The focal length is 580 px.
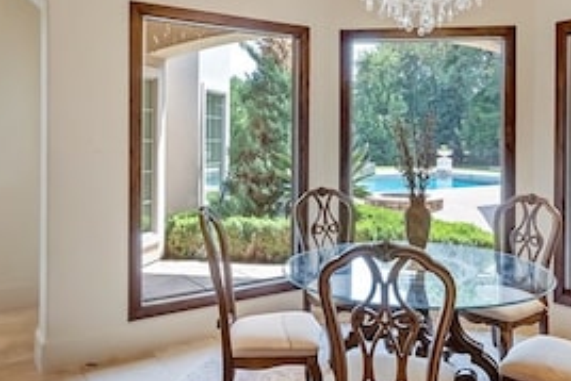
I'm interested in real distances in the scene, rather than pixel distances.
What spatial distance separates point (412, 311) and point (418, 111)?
9.24ft

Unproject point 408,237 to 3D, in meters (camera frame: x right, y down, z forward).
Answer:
(0.70, 0.25, 3.25)

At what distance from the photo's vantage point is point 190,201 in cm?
513

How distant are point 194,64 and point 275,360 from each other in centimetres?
265

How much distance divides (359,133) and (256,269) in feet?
4.69

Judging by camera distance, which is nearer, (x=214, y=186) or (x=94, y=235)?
(x=94, y=235)

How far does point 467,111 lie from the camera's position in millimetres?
4724

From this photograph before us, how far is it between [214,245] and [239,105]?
2121 millimetres

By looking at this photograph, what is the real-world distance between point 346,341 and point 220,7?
2798mm

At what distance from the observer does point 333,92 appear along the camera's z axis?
4754mm

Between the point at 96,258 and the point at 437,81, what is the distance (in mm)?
2957

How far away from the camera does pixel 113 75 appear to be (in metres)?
3.96

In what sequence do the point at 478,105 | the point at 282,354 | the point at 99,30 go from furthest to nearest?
the point at 478,105 → the point at 99,30 → the point at 282,354

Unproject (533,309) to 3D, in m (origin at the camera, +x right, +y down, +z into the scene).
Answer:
(1.51, 0.71, 3.47)

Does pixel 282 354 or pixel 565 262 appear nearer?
pixel 282 354

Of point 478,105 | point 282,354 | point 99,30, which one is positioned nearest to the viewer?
point 282,354

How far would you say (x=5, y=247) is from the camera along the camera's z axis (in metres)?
5.31

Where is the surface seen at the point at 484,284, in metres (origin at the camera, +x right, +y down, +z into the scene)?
(1.02, 0.47, 2.92)

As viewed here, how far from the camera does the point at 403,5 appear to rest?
311 centimetres

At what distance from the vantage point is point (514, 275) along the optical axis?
10.0ft

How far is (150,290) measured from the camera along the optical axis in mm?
4409

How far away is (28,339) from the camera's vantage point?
15.0 ft

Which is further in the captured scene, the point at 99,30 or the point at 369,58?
the point at 369,58
